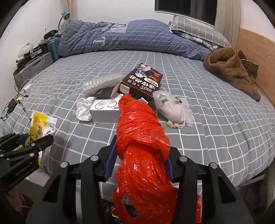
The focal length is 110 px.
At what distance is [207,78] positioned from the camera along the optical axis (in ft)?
1.523

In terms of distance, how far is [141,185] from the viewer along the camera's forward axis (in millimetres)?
66

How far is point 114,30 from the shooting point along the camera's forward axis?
702mm

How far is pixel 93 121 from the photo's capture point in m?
0.235

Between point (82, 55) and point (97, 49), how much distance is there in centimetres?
15.0

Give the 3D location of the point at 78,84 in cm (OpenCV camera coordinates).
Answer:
(-25.0, -11.5, 36.6)

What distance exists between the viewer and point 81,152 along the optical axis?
0.179 m

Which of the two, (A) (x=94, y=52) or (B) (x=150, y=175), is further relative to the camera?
(A) (x=94, y=52)

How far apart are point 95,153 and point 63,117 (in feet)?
0.496

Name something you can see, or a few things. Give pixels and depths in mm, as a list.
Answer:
- pale drawstring pouch (172, 107): 227 mm
- crumpled red plastic bag (137, 130): 100 mm
- dark brown printed box (144, 82): 273 mm

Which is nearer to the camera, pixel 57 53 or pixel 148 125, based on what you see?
pixel 148 125

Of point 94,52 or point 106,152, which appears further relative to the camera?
point 94,52

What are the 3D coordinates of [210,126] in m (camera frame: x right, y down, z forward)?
(0.189, 0.038, 0.239)

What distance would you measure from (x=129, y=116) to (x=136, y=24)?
974 millimetres

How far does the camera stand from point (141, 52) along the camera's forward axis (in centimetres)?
75.9

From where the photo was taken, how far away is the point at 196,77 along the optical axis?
17.95 inches

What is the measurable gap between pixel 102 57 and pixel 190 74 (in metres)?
0.596

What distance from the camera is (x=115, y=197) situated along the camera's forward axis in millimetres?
69
